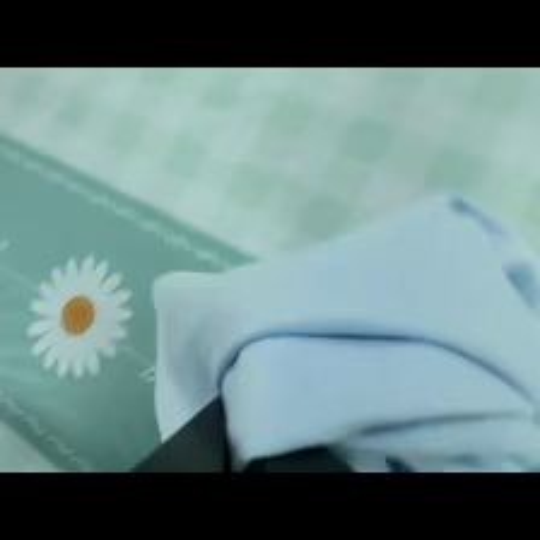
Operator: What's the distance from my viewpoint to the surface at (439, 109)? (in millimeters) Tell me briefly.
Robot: Roughly 477 millimetres.
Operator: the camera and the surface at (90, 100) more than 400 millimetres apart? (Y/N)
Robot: Y
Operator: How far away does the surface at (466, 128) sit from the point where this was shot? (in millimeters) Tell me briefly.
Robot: Somewhere near 465 millimetres.
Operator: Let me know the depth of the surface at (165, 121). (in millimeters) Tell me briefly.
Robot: It's 569 millimetres away.
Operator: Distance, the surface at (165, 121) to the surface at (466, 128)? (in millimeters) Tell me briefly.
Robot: Estimated: 288 millimetres.
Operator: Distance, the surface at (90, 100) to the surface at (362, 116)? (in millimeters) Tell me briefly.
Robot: 298 millimetres or so.
